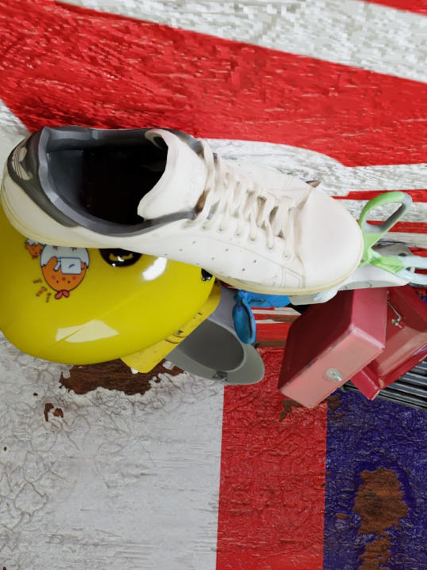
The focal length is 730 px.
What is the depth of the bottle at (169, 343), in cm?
91.6
